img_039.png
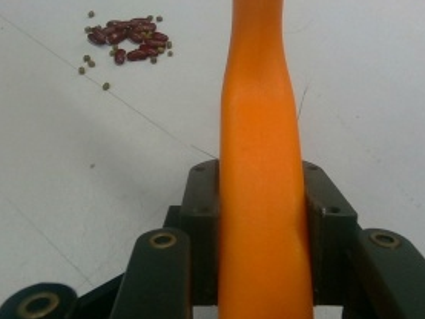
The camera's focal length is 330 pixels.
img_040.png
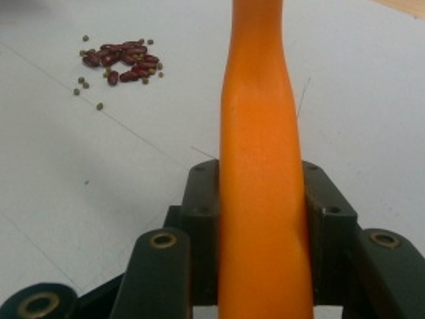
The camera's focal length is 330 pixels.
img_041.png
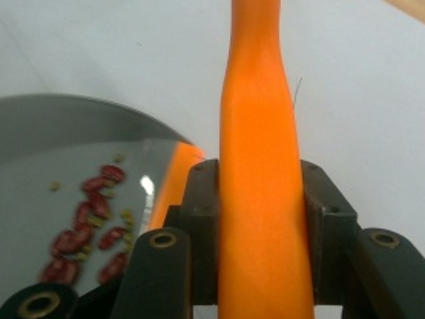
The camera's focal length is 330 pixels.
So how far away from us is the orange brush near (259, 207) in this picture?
8.4 centimeters
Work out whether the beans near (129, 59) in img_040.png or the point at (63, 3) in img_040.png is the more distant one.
the point at (63, 3) in img_040.png
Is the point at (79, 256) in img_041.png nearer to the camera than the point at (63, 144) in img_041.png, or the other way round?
the point at (79, 256) in img_041.png
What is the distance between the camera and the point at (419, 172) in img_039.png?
20.5 centimeters
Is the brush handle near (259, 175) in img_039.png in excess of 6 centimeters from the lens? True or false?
true
